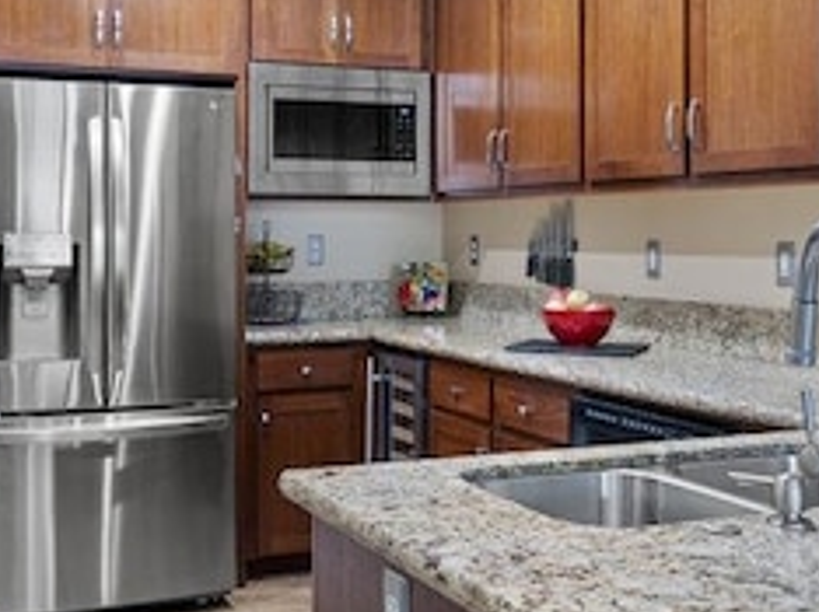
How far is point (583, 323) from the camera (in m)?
3.604
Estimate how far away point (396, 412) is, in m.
4.117
